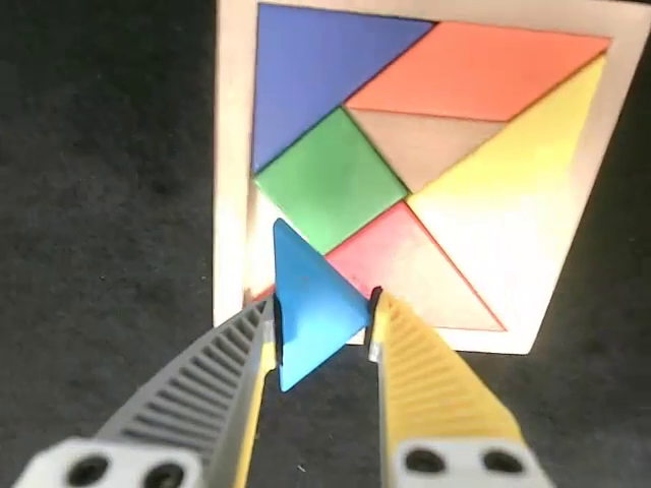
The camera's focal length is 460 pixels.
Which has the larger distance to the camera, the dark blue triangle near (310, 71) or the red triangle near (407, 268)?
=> the red triangle
